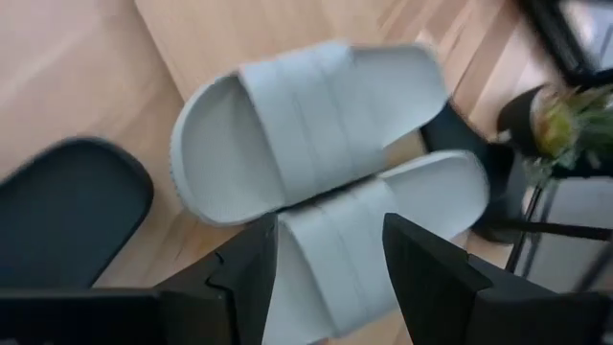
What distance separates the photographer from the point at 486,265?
2.69 inches

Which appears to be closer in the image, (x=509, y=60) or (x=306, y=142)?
(x=306, y=142)

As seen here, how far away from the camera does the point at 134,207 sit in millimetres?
215

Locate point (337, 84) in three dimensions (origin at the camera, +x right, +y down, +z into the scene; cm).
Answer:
(1.8, -5.6, 19.5)

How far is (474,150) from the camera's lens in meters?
0.38

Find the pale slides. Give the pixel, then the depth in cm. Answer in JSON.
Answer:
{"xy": [316, 144], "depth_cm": 19.2}

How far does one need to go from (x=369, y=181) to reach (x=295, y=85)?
8.2 cm

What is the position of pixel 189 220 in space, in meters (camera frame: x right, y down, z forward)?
(-0.097, 0.037, 0.252)

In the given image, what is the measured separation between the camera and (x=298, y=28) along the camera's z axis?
25.2 centimetres

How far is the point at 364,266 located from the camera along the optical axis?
203 millimetres

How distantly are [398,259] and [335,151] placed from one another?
0.364 feet

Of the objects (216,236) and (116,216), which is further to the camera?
(216,236)

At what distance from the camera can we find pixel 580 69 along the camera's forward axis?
0.53 m

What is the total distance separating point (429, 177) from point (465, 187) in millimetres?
38

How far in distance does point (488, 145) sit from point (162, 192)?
377 millimetres

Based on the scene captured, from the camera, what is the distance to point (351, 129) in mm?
197

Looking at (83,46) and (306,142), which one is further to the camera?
(83,46)

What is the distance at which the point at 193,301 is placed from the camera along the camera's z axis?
4.2cm
